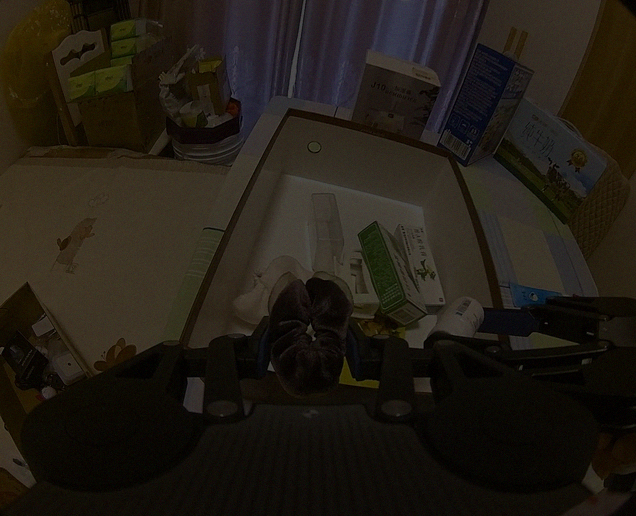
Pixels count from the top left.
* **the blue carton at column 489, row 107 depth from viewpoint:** 47 centimetres.
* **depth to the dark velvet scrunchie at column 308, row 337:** 13 centimetres.
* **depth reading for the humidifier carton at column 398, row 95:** 43 centimetres.
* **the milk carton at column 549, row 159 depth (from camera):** 52 centimetres.
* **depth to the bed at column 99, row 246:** 63 centimetres.
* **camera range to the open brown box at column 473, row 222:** 30 centimetres.
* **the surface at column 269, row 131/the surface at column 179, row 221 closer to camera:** The surface at column 269, row 131.
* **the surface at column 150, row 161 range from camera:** 86 centimetres.
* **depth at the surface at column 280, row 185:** 44 centimetres.
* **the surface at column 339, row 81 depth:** 134 centimetres.
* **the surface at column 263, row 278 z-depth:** 27 centimetres.
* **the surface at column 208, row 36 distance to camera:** 119 centimetres.
